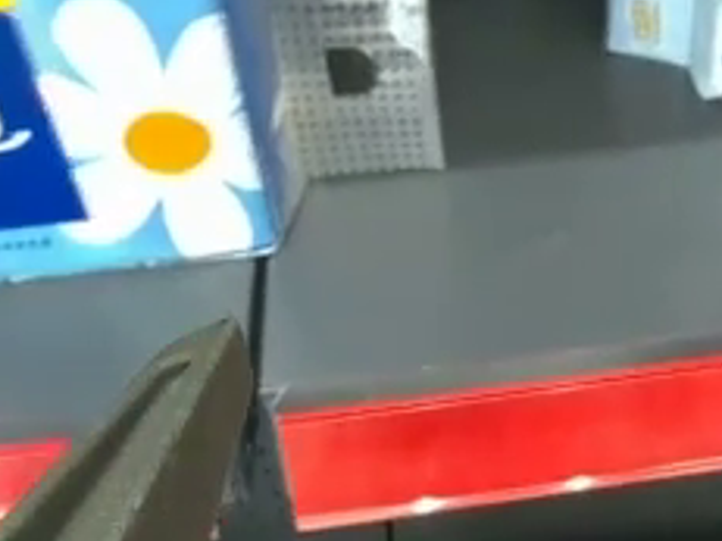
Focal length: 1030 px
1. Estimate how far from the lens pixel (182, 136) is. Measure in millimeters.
around 375 millimeters
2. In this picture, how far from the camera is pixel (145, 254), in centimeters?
around 41 centimeters
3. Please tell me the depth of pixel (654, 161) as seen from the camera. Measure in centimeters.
around 42 centimeters
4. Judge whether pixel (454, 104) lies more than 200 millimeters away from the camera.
yep
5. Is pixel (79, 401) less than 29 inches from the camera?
yep
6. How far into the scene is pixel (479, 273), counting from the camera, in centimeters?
around 38 centimeters
